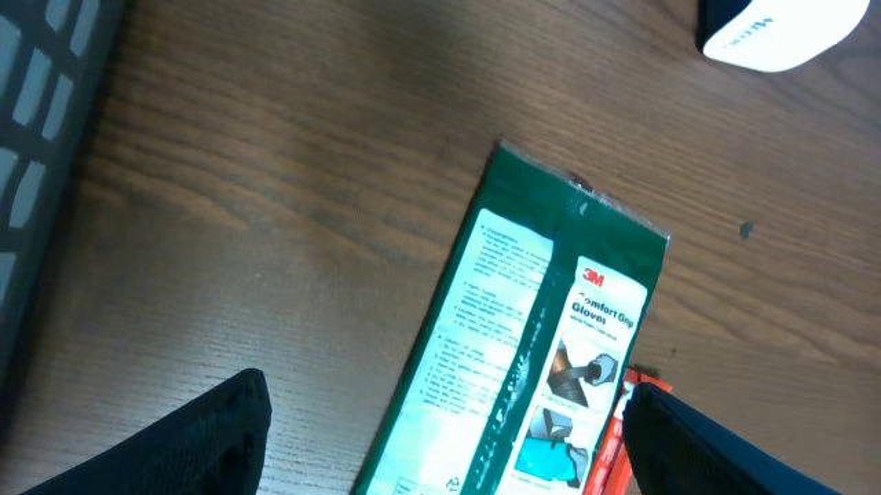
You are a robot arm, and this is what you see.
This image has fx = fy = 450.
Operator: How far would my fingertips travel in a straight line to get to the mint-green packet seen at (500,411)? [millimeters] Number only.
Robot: 176
